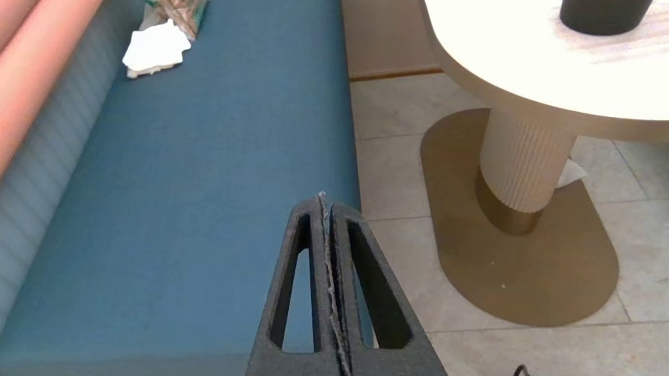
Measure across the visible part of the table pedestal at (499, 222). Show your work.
Physical size ≈ 41.1 cm
Edge pixels: (436, 243), (587, 193)
Apparent size = √((587 - 436)² + (243 - 193)²) = 159 px
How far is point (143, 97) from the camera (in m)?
1.005
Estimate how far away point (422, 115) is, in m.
1.437
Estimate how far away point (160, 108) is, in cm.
96.8
